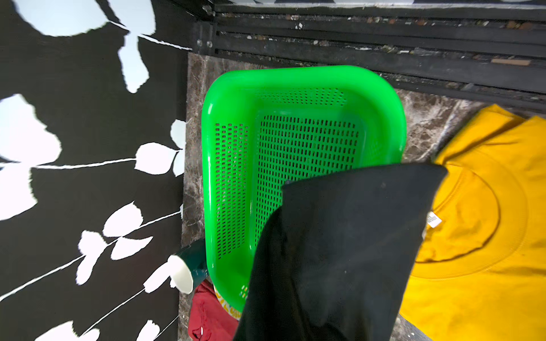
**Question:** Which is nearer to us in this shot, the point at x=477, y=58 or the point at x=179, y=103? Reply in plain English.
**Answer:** The closer one is the point at x=477, y=58.

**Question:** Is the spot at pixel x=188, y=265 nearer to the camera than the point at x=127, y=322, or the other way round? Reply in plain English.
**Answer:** That would be the spot at pixel x=188, y=265.

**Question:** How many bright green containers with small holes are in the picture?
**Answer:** There is one bright green container.

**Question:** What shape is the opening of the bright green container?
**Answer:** It is a rectangle with rounded corners.

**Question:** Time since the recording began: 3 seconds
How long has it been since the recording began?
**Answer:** It has been 3 seconds since the recording began.

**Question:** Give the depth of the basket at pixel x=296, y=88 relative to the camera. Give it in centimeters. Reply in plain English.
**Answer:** I'd say 20.3 centimeters.

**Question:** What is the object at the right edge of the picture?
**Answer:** A yellow shirt

